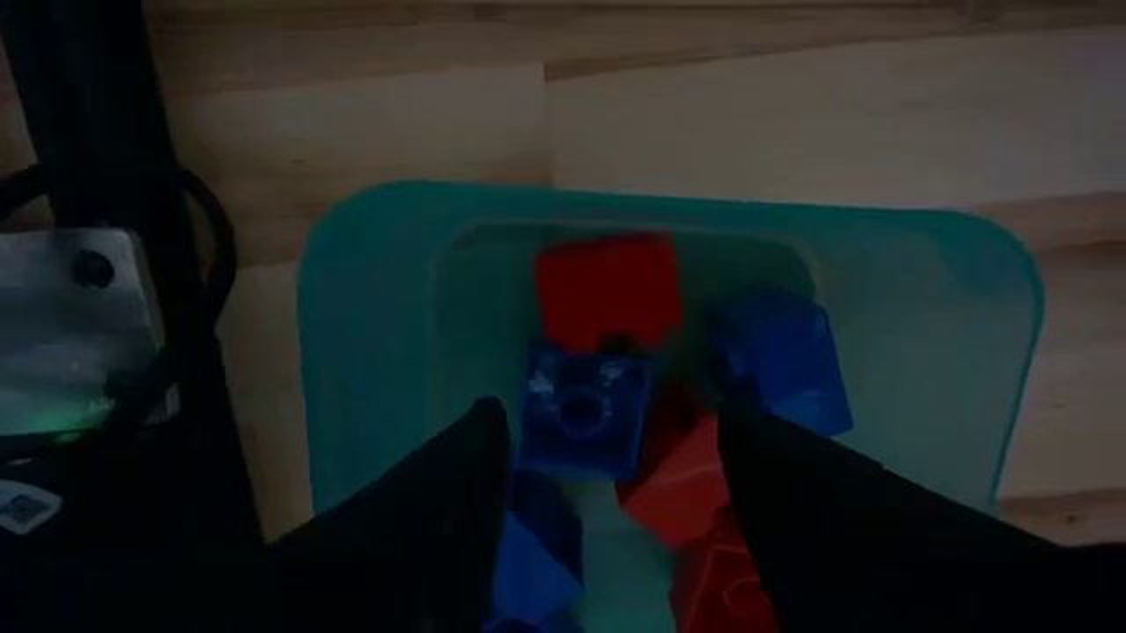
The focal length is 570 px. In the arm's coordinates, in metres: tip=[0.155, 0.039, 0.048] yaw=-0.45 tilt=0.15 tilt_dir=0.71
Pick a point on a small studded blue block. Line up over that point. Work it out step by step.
Small studded blue block: at (584, 408)
Where the gripper would land: (602, 376)
Error right in the image ≈ -0.003 m
Error up in the image ≈ -0.009 m
Image right, in the arm's axes = (cos(yaw), sin(yaw)) = (cos(-0.45), sin(-0.45)) = (0.900, -0.435)
Image up, in the arm's axes = (-sin(yaw), cos(yaw)) = (0.435, 0.900)
Move = error right × image right + error up × image up = -0.003 × (0.900, -0.435) + (-0.009) × (0.435, 0.900) = (-0.007, -0.007) m
Goal = tip + move = (0.155, 0.039) + (-0.007, -0.007) = (0.148, 0.032) m
Distance to move = √((-0.007)² + (-0.007)²) = 0.010 m
Lined up before the move (within 0.02 m)? 0.010 < 0.02, so yes
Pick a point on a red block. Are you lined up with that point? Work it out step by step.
Red block: at (606, 287)
Where the gripper would land: (602, 376)
Error right in the image ≈ 0.001 m
Error up in the image ≈ 0.021 m
Image right, in the arm's axes = (cos(yaw), sin(yaw)) = (cos(-0.45), sin(-0.45)) = (0.900, -0.435)
Image up, in the arm's axes = (-sin(yaw), cos(yaw)) = (0.435, 0.900)
Move = error right × image right + error up × image up = 0.001 × (0.900, -0.435) + 0.021 × (0.435, 0.900) = (0.010, 0.018) m
Goal = tip + move = (0.155, 0.039) + (0.010, 0.018) = (0.165, 0.057) m
Distance to move = √(0.010² + 0.018²) = 0.021 m
Lined up (within 0.02 m)? 0.021 ≥ 0.02, so no
